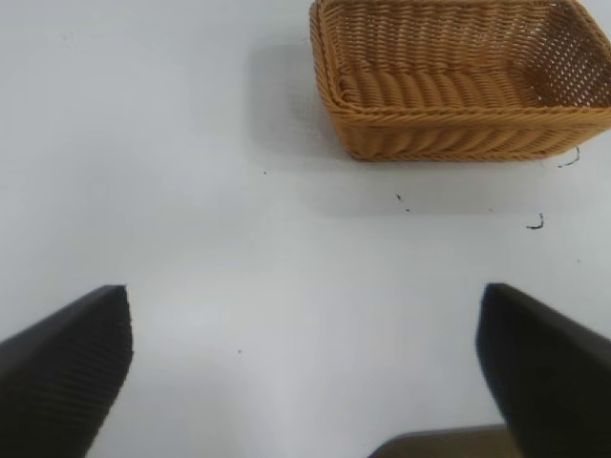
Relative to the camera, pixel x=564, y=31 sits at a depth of 41.9 centimetres.
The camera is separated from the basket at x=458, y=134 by 34.7 centimetres.
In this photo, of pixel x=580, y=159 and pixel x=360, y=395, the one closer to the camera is pixel x=360, y=395.
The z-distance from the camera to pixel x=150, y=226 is 34.6 centimetres.
